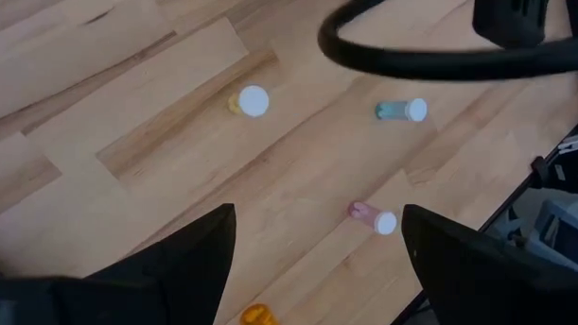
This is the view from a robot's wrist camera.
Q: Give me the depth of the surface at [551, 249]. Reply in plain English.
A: Somewhere near 122.1 cm.
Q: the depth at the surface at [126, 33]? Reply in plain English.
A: Estimated at 27.4 cm.
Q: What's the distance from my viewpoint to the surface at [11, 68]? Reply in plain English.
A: 24.7 cm or so.
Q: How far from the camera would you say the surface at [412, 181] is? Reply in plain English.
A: Estimated at 43.2 cm.
